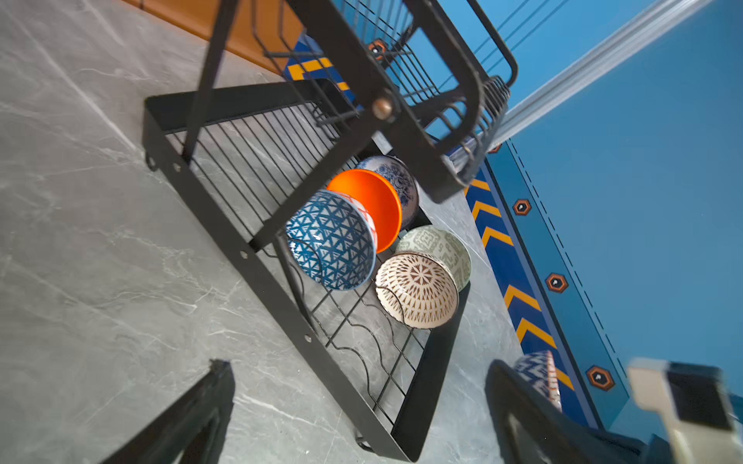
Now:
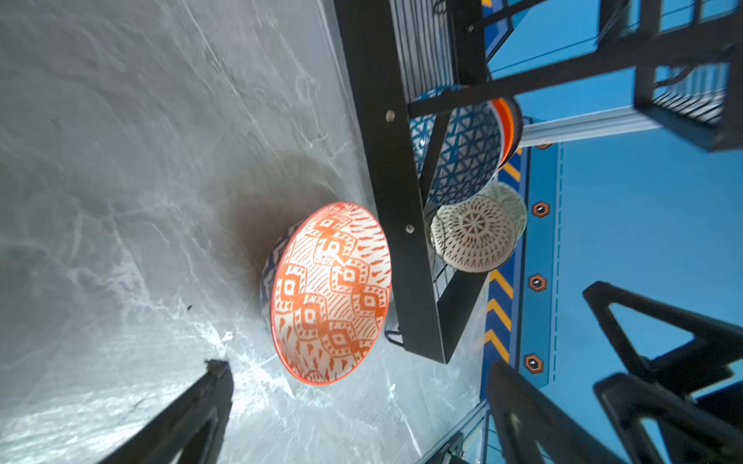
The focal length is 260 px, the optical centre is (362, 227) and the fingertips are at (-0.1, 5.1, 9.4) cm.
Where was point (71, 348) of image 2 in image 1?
out of view
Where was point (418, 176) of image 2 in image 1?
[290, 296]
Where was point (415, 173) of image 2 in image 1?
[286, 295]
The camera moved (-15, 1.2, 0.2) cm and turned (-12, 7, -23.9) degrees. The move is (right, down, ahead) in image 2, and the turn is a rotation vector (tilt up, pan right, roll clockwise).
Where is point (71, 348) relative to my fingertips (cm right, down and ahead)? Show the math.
Match in image 1: out of view, so can't triangulate
Estimated depth ≈ 12.2 cm
Right of the camera ≈ -13.7 cm
Down from the camera ≈ 5.3 cm
From the fingertips = (right, down, depth) − fingertips = (-13.7, 5.3, 12.2) − (-0.1, 5.1, 9.4) = (-13.6, 0.2, 2.8) cm
Is that point where the fingertips would close? no
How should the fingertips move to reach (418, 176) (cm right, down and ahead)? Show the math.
Match in image 1: (290, 296)
Lens distortion: small
Without the rotation = (290, 296) rotated by (12, -7, 23.9) degrees = (246, 201)
Disparity in x = 246 − 418 = -172 px
Pixels from centre = 246 − 362 = -116 px
Depth = (focal length × move right − pixels from centre × move ahead) / disparity = (260 × (-15) − (-116) × 0.2) / (-172) = (-3900 − (-23.2)) / (-172) = -3876.8 / (-172) = 22.5 cm
Right of the camera ≈ 4.9 cm
Down from the camera ≈ -4.2 cm
From the fingertips = (right, down, depth) − fingertips = (4.9, -4.2, 22.5) − (-0.1, 5.1, 9.4) = (5.0, -9.3, 13.1) cm
Is that point where the fingertips would close? no
